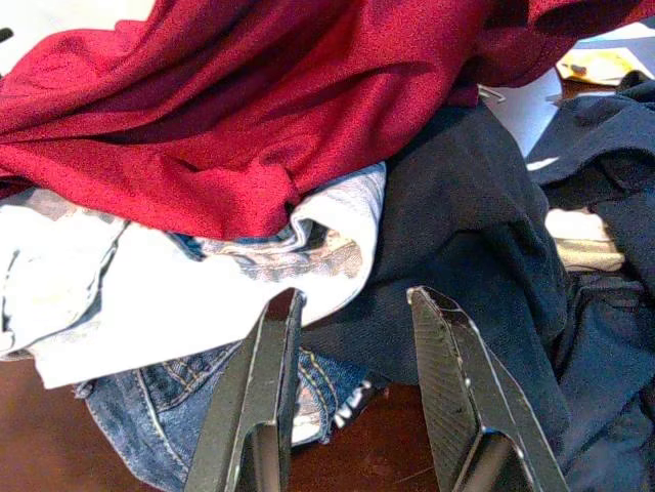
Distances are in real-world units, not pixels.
Question: Say how far the spot at [273, 230] is from the spot at [179, 401]. No need to be exact. Spell it out.
Answer: ten centimetres

Question: Say how far the spot at [368, 338] is from the spot at [342, 151]. No need to be exact. Spell it out.
Answer: seven centimetres

Question: Say how far the spot at [34, 206] is from the spot at [251, 235]. No need to be exact. Spell it out.
Answer: eleven centimetres

Question: Camera-to-spot at [273, 230] range? No need to be exact. Spell it out.
Answer: sixteen centimetres

Question: What depth does the camera see the spot at [179, 401] at? No need to be exact. Spell it out.
Answer: twenty centimetres

Question: Is the spot at [251, 235] nearer than 40 centimetres to the camera or not?
Answer: yes

